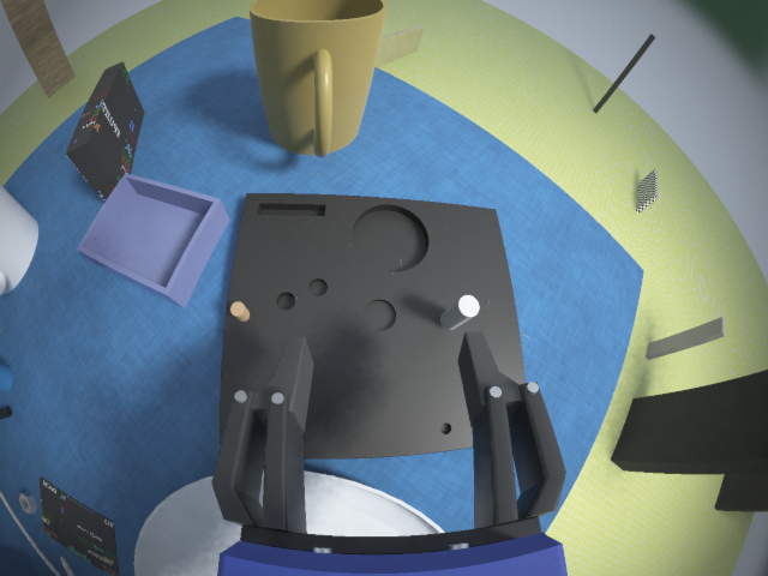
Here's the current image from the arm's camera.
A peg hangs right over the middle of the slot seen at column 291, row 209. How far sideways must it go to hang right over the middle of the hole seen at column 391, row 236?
71 millimeters

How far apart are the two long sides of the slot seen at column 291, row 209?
10 millimeters

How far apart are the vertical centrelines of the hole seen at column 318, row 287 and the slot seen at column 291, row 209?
60 millimeters

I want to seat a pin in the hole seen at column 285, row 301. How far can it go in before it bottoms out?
7 millimeters

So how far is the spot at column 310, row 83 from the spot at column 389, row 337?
168 millimeters

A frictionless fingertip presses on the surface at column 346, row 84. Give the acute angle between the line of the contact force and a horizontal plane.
2°

